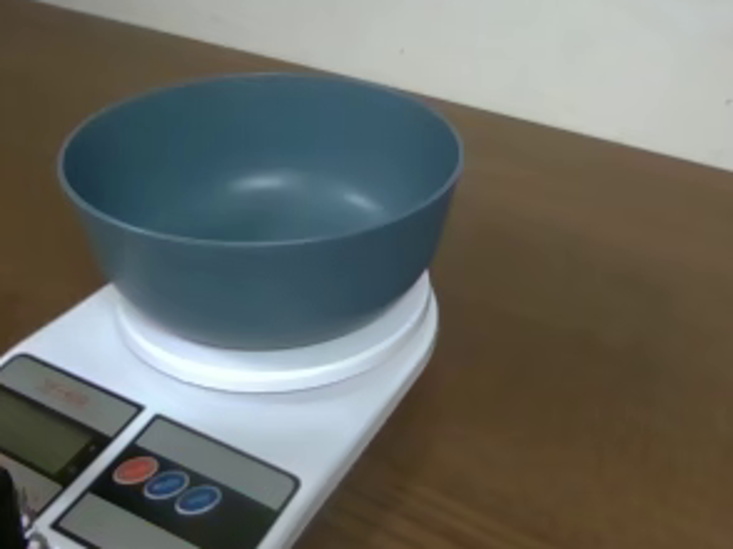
Is the scale near [178, 445] closer to the image's right edge than to its left edge?
no
Does the left half of the photo contain less or more of the scale near [178, 445] than the right half?
more
